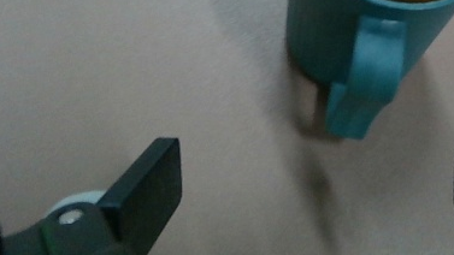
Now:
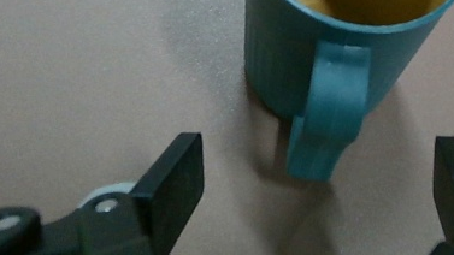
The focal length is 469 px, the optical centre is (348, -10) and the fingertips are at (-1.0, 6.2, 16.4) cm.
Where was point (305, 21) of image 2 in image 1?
out of view
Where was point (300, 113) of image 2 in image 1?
[339, 79]
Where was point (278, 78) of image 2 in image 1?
[320, 48]
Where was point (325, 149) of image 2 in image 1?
[363, 110]
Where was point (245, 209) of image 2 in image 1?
[288, 162]
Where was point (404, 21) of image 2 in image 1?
out of view
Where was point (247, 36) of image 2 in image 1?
[291, 9]
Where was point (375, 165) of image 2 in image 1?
[403, 127]
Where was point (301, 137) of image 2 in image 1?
[343, 99]
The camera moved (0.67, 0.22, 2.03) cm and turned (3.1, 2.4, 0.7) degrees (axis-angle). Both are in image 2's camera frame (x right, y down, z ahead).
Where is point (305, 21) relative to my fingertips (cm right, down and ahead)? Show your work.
Match in image 1: out of view, so can't triangulate
Depth by eye ≈ 14.5 cm
Right of the camera = (x - centre x) · depth / focal length = (305 - 348) · 14.5 / 469 = -1.3 cm
Down from the camera = (y - centre y) · depth / focal length = (21 - (-10)) · 14.5 / 469 = 1.0 cm
Offset = (right, down, depth) - fingertips = (-1.3, 1.0, 14.5) - (-1.0, 6.2, 16.4) = (-0.3, -5.2, -1.9) cm
Between the fingers? no
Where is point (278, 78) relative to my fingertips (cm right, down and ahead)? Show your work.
Match in image 1: (320, 48)
Lens distortion: small
With the camera's turn undone = (320, 48) rotated by (-3.1, -2.4, -0.7) degrees = (301, 75)
Shift in x = 301 - 278 = 23 px
Pixels from centre = 301 - 348 = -47 px
Depth = (focal length · move right - pixels from centre · move ahead) / shift = (469 · 0.67 - (-47) · 2.03) / 23 = (314.23 - (-95.41)) / 23 = 409.64 / 23 = 17.8 cm
Right of the camera = (x - centre x) · depth / focal length = (278 - 348) · 17.8 / 469 = -2.7 cm
Down from the camera = (y - centre y) · depth / focal length = (78 - (-10)) · 17.8 / 469 = 3.3 cm
Offset = (right, down, depth) - fingertips = (-2.7, 3.3, 17.8) - (-1.0, 6.2, 16.4) = (-1.7, -2.9, 1.4) cm
Between the fingers? no
